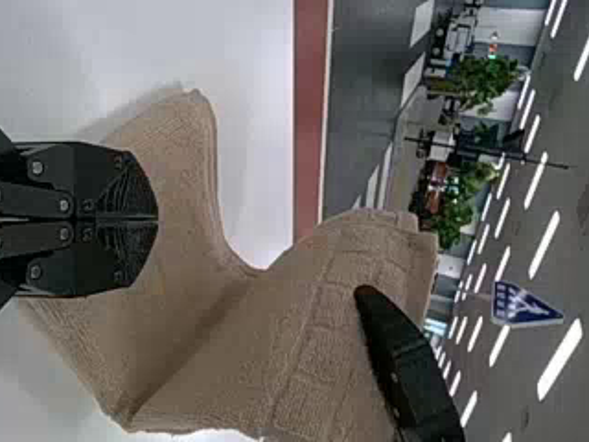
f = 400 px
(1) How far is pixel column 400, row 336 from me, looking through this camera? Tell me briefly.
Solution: From where the picture was taken, pixel column 400, row 336 is about 0.227 m away.
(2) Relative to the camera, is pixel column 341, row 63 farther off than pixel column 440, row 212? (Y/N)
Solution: N
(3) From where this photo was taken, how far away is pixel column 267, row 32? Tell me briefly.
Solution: In this image, the depth of pixel column 267, row 32 is roughly 0.387 m.
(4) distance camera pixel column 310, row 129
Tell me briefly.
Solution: Pixel column 310, row 129 is at a depth of 3.042 m.
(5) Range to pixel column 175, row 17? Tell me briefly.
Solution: The z-distance from the camera to pixel column 175, row 17 is 0.276 m.
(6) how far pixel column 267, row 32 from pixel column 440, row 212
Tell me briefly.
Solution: From pixel column 267, row 32 to pixel column 440, row 212 it is 10.847 m.
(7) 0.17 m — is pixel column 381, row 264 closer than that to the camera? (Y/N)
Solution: N
